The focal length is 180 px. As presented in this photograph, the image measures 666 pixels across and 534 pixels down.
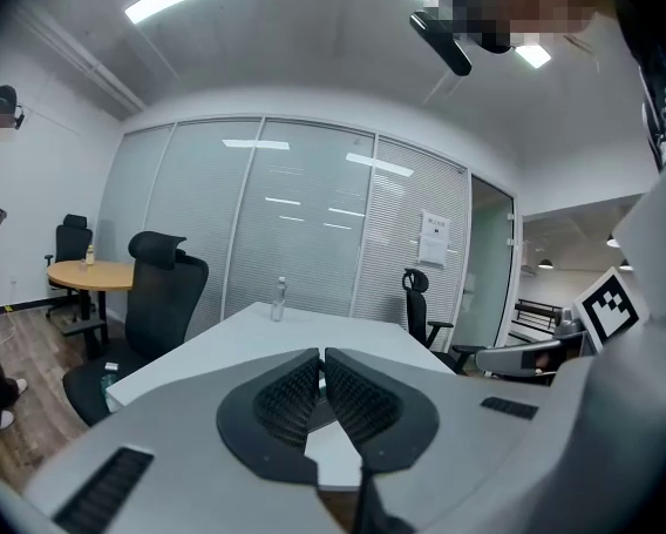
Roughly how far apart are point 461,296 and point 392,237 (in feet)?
3.120

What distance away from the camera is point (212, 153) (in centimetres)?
130.4

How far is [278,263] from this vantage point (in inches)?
55.14

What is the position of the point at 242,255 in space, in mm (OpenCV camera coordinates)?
(-757, -98, 1366)

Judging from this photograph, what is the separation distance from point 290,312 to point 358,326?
418mm

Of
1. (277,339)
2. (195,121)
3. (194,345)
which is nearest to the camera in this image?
(194,345)

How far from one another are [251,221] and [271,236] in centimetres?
22.2

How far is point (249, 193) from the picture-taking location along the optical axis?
135.7cm

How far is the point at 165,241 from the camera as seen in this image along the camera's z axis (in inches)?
22.30

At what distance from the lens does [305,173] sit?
140.3 cm

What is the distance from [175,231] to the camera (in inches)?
50.57

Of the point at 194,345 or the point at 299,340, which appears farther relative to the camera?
the point at 299,340

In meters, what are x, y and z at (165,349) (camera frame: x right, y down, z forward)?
(-0.750, 0.380, 0.566)

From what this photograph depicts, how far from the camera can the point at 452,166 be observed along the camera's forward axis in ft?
5.110

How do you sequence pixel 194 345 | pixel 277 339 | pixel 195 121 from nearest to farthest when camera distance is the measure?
pixel 194 345 → pixel 277 339 → pixel 195 121

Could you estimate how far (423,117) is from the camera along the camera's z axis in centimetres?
151.8

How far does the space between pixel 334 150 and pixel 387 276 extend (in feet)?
3.981

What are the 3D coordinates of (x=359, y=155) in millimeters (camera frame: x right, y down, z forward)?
(250, -1012, 1449)

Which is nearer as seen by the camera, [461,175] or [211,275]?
[211,275]

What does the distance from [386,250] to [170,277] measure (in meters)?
1.490

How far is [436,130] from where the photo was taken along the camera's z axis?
1.540 metres

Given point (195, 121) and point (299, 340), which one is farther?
point (195, 121)

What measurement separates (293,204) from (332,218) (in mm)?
344
